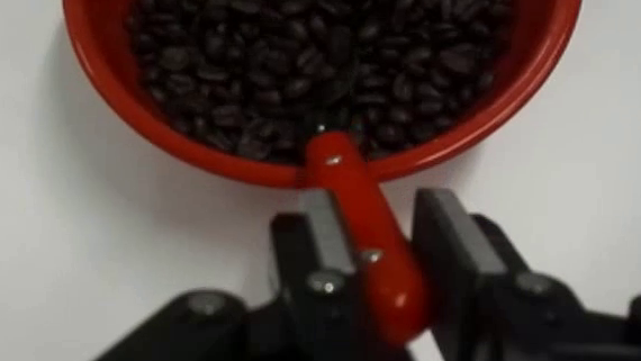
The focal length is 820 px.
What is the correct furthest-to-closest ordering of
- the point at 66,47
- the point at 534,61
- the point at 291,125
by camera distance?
the point at 66,47 → the point at 291,125 → the point at 534,61

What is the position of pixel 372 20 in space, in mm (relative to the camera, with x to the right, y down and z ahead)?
(18, -57, 294)

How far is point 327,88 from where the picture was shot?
0.283 meters

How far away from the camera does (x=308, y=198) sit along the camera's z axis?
0.165m

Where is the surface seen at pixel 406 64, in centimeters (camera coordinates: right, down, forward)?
(2.9, -4.0, 28.5)

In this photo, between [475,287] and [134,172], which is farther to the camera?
[134,172]

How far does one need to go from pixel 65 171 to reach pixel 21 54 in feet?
0.185

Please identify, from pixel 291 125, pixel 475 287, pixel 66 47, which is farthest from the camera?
pixel 66 47

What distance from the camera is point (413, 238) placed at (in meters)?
0.166

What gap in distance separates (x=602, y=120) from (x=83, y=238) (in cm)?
18.6

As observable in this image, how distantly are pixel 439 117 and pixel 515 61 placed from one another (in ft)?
0.100

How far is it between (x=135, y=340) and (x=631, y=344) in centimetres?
7.1

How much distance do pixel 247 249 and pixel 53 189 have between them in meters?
0.077

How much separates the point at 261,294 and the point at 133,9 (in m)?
0.112

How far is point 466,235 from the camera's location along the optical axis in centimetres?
15.1

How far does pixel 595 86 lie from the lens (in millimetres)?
304

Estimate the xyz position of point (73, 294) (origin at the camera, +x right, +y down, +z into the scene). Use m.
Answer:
(-0.086, 0.040, 0.281)

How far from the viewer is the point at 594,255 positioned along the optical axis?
28.1 cm

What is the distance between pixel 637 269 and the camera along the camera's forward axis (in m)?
0.278

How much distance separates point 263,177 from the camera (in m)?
0.249

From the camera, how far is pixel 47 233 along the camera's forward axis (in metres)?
0.290

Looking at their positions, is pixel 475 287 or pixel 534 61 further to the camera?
pixel 534 61

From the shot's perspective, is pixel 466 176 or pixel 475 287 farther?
pixel 466 176
